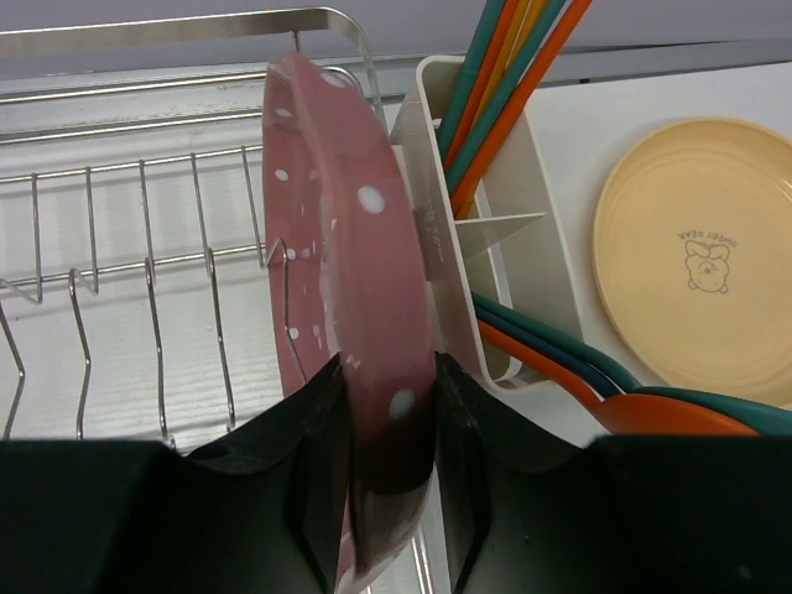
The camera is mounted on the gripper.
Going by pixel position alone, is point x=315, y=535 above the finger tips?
no
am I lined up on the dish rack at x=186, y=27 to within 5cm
no
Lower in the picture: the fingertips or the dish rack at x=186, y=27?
the fingertips
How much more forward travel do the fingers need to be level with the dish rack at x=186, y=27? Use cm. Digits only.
14.0
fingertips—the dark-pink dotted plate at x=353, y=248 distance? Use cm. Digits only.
5.1
